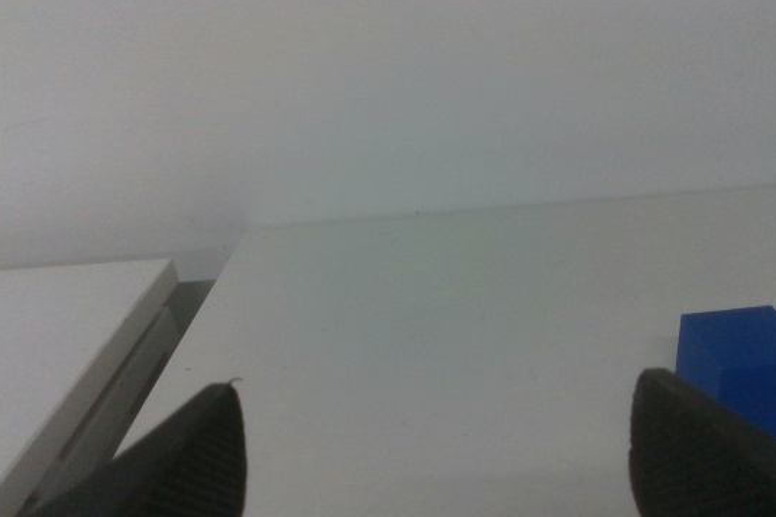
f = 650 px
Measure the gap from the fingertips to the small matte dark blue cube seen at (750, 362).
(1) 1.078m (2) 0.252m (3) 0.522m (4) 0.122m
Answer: (2) 0.252m
